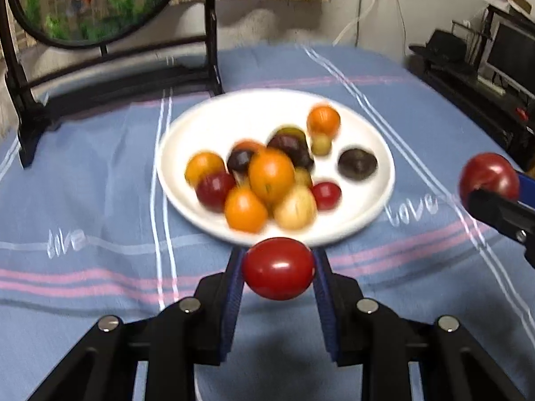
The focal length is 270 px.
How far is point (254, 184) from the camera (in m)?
0.211
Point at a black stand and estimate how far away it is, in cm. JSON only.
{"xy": [45, 119], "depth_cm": 33.6}
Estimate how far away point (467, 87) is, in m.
0.916
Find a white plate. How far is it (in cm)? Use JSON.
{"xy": [216, 123], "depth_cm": 34.4}
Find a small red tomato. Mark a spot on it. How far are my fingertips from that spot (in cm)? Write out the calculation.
Where the fingertips would meet: pixel (275, 255), depth: about 13.1 cm
Small red tomato: pixel (278, 268), depth: about 10.3 cm
Ahead = object depth - fingertip depth = 10.3 - 13.1 = -2.8 cm
Right of the fingertips: about 0.1 cm
Down from the fingertips: about -0.2 cm
Total distance = sqrt(ahead^2 + right^2 + down^2) = sqrt((-2.8)^2 + 0.1^2 + (-0.2)^2) = 2.8 cm
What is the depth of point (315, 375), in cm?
16.1
